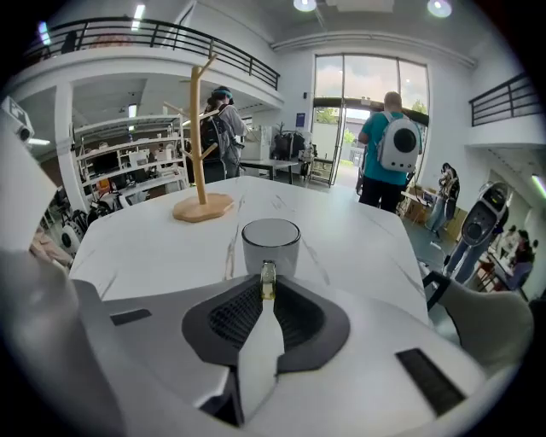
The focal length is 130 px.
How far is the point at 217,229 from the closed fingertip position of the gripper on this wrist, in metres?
0.174

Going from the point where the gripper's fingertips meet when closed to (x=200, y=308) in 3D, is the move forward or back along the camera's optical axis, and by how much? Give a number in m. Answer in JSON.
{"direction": "back", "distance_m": 0.054}

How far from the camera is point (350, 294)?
0.425 feet

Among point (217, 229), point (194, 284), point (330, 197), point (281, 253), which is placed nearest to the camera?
point (281, 253)

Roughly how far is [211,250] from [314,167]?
168.74 inches

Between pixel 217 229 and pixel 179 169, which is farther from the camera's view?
pixel 179 169

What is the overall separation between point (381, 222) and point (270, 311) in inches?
14.17

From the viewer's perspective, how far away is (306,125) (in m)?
3.495

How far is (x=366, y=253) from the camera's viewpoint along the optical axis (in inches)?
7.62

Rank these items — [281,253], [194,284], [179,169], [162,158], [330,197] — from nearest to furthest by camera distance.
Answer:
[281,253] → [194,284] → [330,197] → [162,158] → [179,169]

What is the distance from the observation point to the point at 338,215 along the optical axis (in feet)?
1.043

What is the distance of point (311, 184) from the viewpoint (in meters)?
3.672

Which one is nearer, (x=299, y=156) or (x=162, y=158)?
(x=162, y=158)

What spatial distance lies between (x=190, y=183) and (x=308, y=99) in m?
4.176

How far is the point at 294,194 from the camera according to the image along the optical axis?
448mm

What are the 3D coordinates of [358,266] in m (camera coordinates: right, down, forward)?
(0.136, 0.082, 0.169)

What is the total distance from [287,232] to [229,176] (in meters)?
1.349

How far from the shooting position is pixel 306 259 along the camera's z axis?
0.611 ft

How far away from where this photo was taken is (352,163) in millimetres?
3422

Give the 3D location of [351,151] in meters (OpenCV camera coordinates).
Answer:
(2.445, -1.898, 3.330)

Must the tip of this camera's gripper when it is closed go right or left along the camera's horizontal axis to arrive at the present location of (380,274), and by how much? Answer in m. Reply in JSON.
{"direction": "right", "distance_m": 0.175}

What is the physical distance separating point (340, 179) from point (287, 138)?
211.1 cm

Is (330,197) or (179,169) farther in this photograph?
(179,169)

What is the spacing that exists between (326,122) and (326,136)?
1.530 ft

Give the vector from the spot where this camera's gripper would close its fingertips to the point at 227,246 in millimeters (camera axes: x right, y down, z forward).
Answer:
(-66, 1, 99)

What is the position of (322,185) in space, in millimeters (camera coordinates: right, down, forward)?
(1534, -843, 3659)

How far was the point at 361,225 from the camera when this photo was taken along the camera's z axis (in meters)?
0.274
